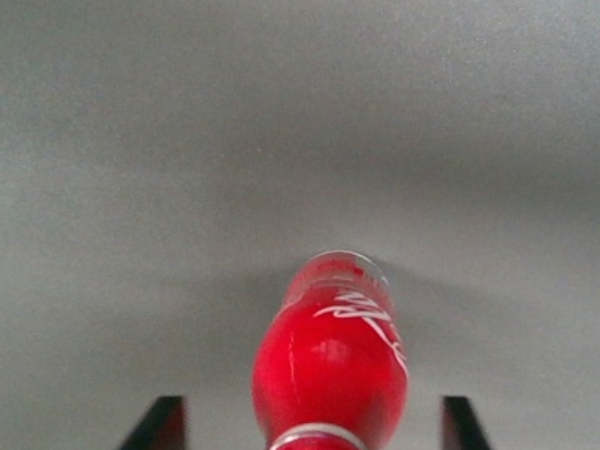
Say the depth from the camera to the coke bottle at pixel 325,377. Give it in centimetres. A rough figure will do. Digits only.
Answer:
15
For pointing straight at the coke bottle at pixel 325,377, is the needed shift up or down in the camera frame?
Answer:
up
